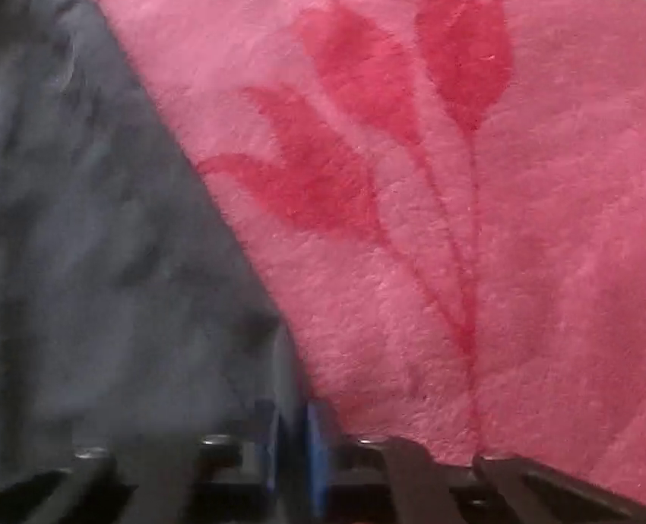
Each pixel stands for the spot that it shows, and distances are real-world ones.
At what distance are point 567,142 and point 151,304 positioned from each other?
0.471 feet

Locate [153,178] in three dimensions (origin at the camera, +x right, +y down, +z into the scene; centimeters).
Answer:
(-6.1, -3.1, 19.7)

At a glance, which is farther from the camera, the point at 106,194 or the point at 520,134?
the point at 106,194

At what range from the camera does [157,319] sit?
18.1 cm

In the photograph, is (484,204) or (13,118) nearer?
(484,204)

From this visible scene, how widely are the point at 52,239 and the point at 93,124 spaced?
5.1 centimetres

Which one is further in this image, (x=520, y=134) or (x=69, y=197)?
(x=69, y=197)

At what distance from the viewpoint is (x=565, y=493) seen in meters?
0.076

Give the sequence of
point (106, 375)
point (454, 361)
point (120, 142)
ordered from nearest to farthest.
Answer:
1. point (454, 361)
2. point (106, 375)
3. point (120, 142)

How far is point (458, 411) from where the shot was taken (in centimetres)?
15.3

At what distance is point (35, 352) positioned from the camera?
192 millimetres

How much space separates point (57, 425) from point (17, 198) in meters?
0.100

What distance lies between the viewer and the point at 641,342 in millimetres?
141

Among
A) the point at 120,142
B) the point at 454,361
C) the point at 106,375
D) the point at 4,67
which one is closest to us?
the point at 454,361

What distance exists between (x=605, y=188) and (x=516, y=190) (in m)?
0.028

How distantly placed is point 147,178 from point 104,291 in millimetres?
44

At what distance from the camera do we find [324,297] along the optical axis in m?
0.174

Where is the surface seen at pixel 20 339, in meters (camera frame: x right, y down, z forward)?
(-0.116, 0.029, 0.195)

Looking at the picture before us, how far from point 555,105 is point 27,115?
220 mm

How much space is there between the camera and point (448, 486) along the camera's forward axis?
0.079 m

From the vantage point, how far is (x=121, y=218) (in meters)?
0.197

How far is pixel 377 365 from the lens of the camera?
0.537 ft

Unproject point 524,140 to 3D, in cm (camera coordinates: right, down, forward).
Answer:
(6.2, -3.8, 16.6)
